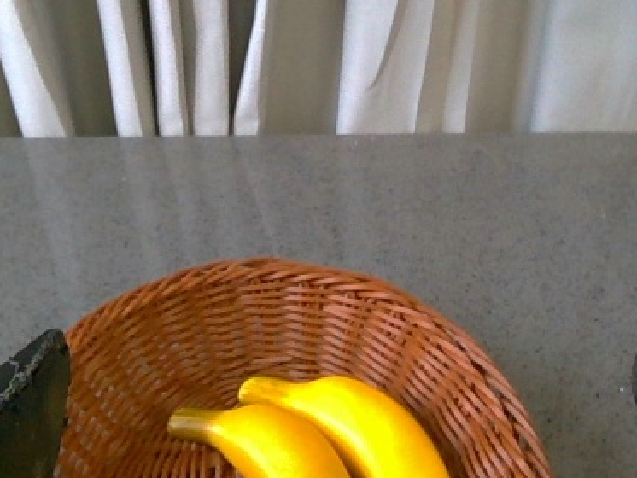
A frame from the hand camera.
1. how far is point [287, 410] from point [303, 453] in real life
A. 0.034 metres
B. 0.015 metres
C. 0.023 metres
A
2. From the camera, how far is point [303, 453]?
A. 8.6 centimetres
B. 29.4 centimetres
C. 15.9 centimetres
B
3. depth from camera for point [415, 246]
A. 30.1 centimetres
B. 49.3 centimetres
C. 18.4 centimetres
B
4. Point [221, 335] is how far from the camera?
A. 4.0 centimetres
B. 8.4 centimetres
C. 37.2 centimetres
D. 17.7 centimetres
C
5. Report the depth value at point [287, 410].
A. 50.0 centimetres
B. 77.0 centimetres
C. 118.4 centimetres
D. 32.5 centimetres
D
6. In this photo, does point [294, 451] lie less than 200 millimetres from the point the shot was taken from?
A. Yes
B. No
B
